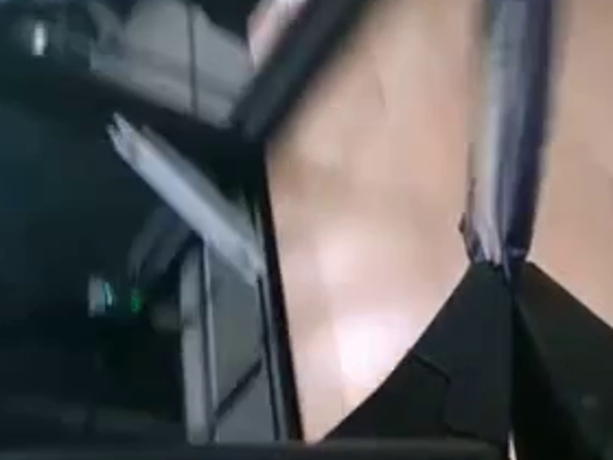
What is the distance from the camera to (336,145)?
1.575 feet

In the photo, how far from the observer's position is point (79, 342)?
70.3 cm

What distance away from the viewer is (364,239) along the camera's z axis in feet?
1.36

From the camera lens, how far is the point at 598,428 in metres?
0.06

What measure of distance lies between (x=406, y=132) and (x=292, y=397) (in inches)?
6.69

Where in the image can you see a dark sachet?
(511,99)

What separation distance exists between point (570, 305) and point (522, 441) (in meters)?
0.02

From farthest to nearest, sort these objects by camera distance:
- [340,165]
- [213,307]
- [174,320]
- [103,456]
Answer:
[174,320] > [213,307] > [340,165] > [103,456]

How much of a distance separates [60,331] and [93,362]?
0.04 meters

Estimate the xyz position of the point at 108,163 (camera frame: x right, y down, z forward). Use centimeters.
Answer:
(-15.2, -5.4, 59.8)

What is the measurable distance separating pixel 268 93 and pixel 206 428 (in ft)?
0.81

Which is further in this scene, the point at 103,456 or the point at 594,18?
the point at 594,18

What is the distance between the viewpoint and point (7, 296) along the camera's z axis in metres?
0.68

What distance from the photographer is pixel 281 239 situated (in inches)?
20.15

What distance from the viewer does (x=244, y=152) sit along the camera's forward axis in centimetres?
57.7

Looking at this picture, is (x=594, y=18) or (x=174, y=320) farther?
(x=174, y=320)

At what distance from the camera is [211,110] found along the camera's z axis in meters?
0.58

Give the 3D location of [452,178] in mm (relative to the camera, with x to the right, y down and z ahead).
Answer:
(74, -26, 357)
